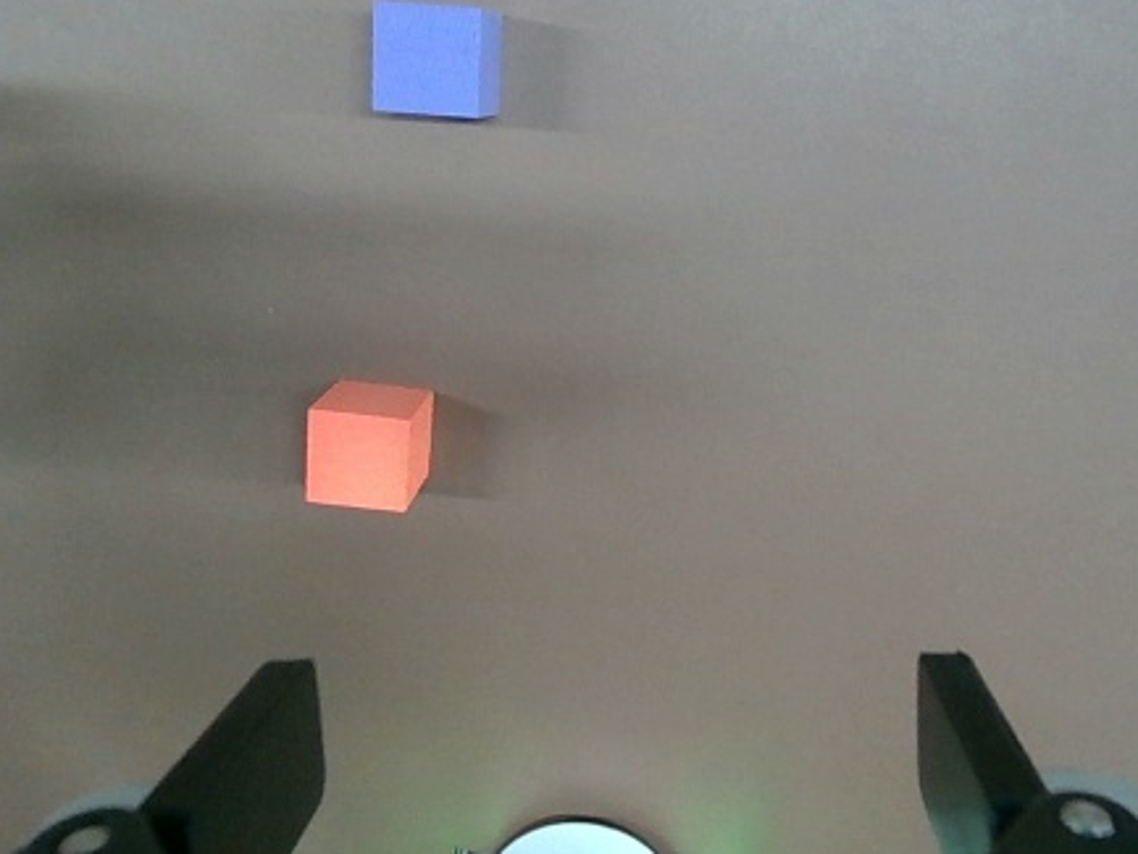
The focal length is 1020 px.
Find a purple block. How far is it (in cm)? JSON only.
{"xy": [437, 61], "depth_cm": 56.0}
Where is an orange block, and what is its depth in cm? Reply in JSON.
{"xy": [369, 448], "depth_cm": 61.3}
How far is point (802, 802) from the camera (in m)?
0.734
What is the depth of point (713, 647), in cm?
70.6
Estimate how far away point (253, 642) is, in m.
0.715
